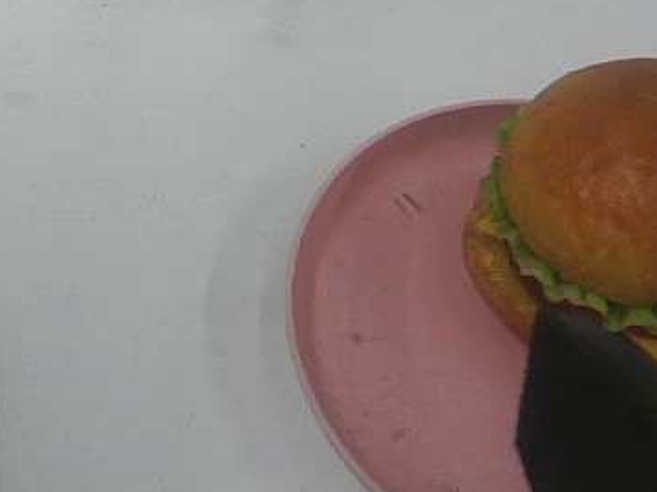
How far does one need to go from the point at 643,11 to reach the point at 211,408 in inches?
12.73

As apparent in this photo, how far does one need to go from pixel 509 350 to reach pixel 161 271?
15.3cm

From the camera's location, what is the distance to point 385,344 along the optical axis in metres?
0.40

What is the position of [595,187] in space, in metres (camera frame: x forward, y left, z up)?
(0.325, -0.092, 0.021)

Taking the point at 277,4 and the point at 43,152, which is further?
the point at 277,4

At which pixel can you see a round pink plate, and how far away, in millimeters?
[385,291], 408 millimeters

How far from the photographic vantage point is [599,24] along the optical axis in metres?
0.50

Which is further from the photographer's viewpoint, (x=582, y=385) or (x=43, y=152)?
(x=43, y=152)

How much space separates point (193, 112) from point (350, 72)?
3.41 inches

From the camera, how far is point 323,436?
37.4 cm

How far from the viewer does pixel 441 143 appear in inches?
16.85

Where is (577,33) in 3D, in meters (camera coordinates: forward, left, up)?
(0.500, -0.135, 0.115)

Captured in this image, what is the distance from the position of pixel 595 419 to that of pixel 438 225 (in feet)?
1.05

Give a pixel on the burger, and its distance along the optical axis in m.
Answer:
(641, 200), 0.319 m

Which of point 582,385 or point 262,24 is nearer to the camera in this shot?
point 582,385

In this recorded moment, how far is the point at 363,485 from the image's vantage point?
363 millimetres

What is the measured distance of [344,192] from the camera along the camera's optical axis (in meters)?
0.41

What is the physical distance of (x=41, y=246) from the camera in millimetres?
414

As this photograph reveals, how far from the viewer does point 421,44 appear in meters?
0.49
